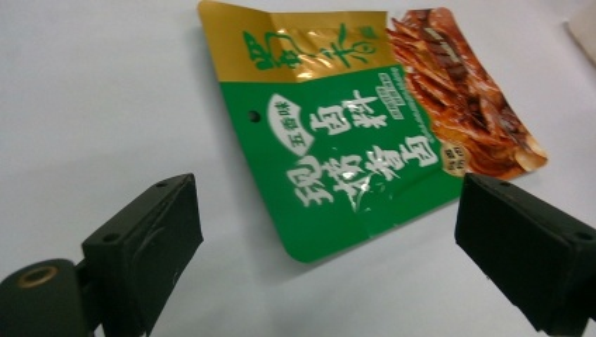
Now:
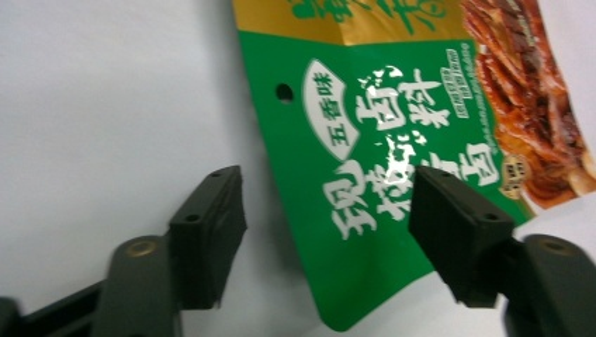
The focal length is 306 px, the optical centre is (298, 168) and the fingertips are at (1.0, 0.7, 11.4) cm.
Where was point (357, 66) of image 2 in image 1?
[308, 94]
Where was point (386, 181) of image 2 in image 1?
[340, 169]
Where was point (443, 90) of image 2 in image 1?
[380, 102]
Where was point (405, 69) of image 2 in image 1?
[346, 91]
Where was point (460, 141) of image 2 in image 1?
[398, 135]
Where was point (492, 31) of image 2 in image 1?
[417, 56]
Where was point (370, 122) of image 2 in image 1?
[322, 130]
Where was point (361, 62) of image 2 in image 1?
[311, 91]
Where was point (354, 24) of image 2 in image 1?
[304, 68]
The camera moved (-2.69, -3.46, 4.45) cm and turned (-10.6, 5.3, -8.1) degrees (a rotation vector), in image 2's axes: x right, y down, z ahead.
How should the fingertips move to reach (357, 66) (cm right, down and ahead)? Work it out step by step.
In image 1: (308, 94)
Lens distortion: small
Corrected for the turn = (308, 94) rotated by (10.6, -5.3, 8.1) degrees = (295, 31)
Shift in x = 295 - 357 = -62 px
Pixels from centre = 295 - 298 = -3 px
Depth = (focal length * move right - pixels from centre * move ahead) / shift = (306 * (-2.69) - (-3) * 4.45) / (-62) = (-823.14 - (-13.35)) / (-62) = -809.79 / (-62) = 13.1 cm
Right of the camera = (x - centre x) * depth / focal length = (357 - 298) * 13.1 / 306 = 2.5 cm
Down from the camera = (y - centre y) * depth / focal length = (66 - 168) * 13.1 / 306 = -4.4 cm
From the fingertips = (right, down, depth) - fingertips = (2.5, -4.4, 13.1) - (1.0, 0.7, 11.4) = (1.5, -5.1, 1.7) cm
Would closing now pinch that exact spot? no
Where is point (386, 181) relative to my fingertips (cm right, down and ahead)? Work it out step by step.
In image 1: (340, 169)
Lens distortion: small
Corrected for the turn = (340, 169) rotated by (10.6, -5.3, 8.1) degrees = (315, 116)
Shift in x = 315 - 386 = -71 px
Pixels from centre = 315 - 298 = 17 px
Depth = (focal length * move right - pixels from centre * move ahead) / shift = (306 * (-2.69) - 17 * 4.45) / (-71) = (-823.14 - 75.65) / (-71) = -898.79 / (-71) = 12.7 cm
Right of the camera = (x - centre x) * depth / focal length = (386 - 298) * 12.7 / 306 = 3.7 cm
Down from the camera = (y - centre y) * depth / focal length = (181 - 168) * 12.7 / 306 = 0.5 cm
From the fingertips = (right, down, depth) - fingertips = (3.7, 0.5, 12.7) - (1.0, 0.7, 11.4) = (2.7, -0.2, 1.3) cm
Would closing now pinch that exact spot? maybe
